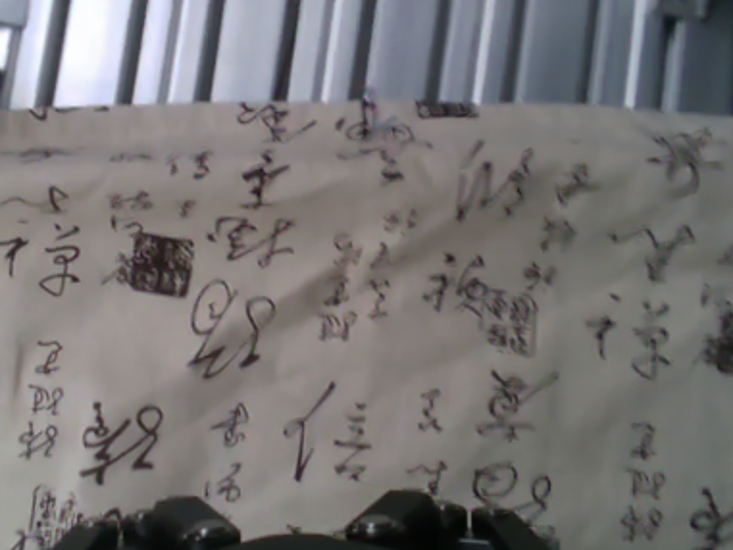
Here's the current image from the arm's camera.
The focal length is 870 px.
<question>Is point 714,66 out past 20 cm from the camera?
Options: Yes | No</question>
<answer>Yes</answer>
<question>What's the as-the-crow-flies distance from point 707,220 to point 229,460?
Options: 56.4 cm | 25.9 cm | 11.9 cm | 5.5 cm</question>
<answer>25.9 cm</answer>
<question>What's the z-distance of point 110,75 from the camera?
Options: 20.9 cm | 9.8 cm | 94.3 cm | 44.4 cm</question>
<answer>44.4 cm</answer>
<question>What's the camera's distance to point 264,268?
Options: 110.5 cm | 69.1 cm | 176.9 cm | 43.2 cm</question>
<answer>43.2 cm</answer>
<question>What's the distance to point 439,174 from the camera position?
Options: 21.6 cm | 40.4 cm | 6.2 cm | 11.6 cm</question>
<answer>40.4 cm</answer>
